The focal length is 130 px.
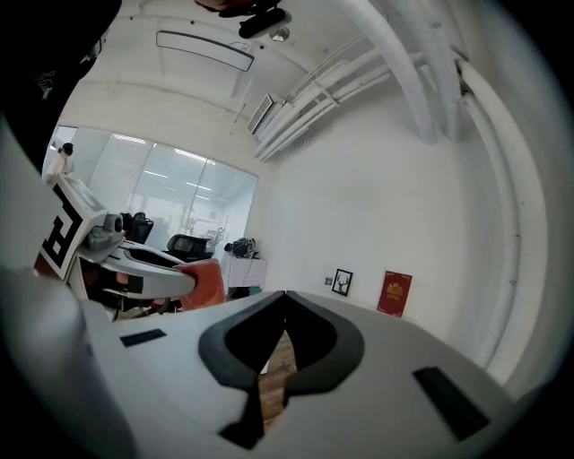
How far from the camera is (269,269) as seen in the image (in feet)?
7.015

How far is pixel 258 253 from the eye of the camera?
2.556m

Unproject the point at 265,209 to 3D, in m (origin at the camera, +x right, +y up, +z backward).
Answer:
(-0.449, 0.357, -2.785)

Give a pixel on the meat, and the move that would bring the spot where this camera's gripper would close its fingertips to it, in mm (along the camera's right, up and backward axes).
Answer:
(205, 281), offset (-96, -17, -43)

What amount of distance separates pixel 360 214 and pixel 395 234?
0.342 m

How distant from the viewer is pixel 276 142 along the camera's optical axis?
2.102m

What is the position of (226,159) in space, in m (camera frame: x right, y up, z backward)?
(-1.217, 1.345, -2.408)

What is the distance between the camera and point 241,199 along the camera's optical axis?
2.681m

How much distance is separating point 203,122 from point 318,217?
9.575 feet

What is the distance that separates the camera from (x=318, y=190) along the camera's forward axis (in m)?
1.559

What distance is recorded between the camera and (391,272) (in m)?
0.728

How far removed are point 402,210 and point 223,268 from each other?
2.339 meters

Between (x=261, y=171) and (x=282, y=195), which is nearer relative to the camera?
(x=282, y=195)

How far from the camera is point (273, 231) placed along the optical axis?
230.0 cm

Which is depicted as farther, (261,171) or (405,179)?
(261,171)

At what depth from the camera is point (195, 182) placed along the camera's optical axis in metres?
2.181

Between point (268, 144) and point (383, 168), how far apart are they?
2066 mm
